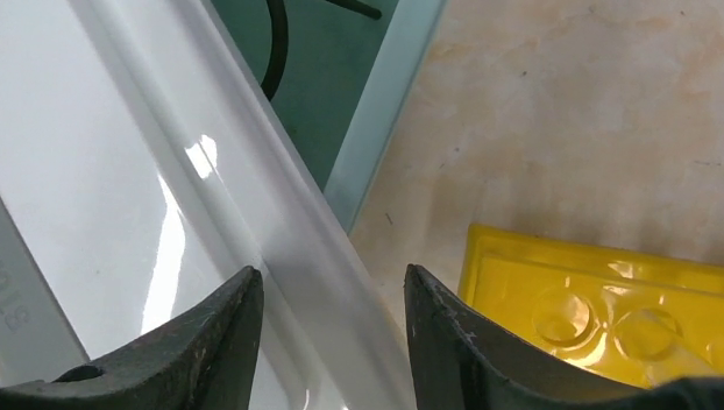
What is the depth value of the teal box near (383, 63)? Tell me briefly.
Looks like 0.153m.
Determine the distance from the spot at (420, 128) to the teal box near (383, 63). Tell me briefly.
Estimated: 0.142m.
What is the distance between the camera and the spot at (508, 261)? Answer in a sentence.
That's 0.201m.
